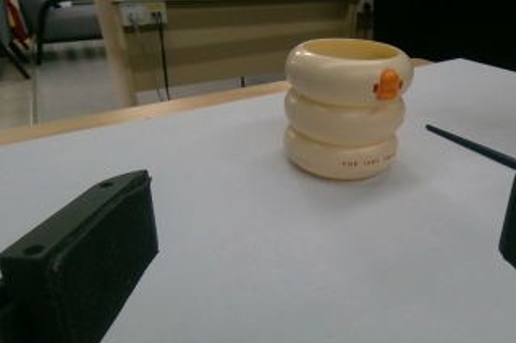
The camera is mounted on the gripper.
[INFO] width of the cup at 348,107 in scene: 9.6 cm.
